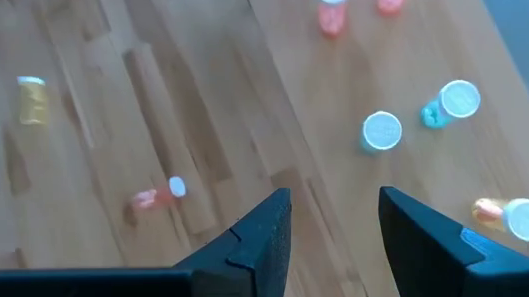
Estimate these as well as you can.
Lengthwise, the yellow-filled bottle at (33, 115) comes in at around 65 mm.
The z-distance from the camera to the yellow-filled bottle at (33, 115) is 455 mm.
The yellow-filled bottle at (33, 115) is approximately 35 mm in width.
